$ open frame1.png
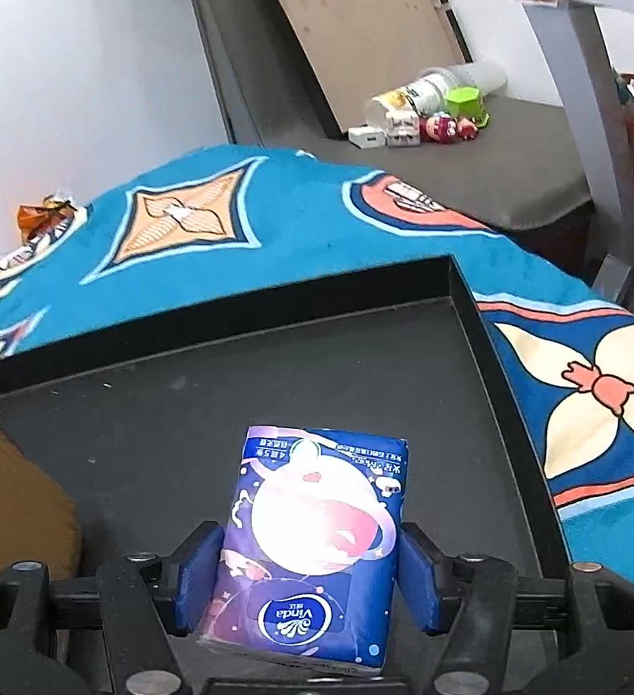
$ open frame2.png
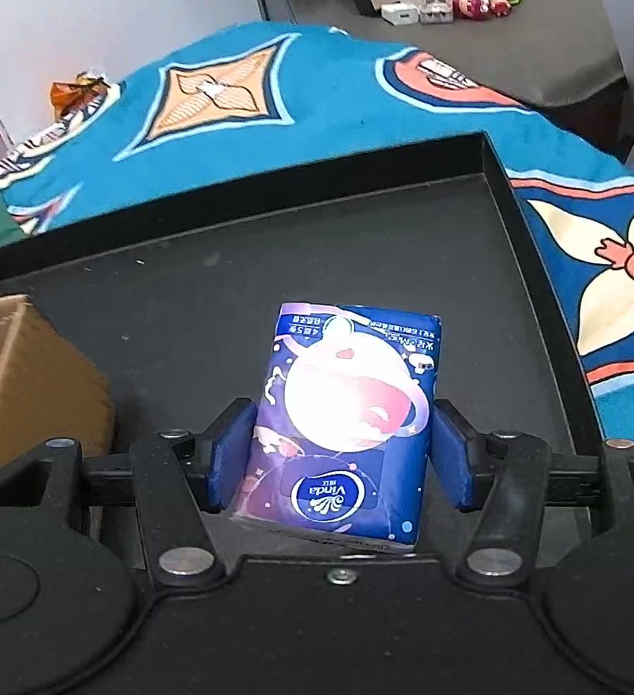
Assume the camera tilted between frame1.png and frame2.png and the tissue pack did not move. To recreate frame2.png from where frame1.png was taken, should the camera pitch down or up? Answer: Down
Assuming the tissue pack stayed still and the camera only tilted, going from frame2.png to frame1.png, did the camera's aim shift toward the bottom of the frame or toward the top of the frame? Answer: Toward the top of the frame
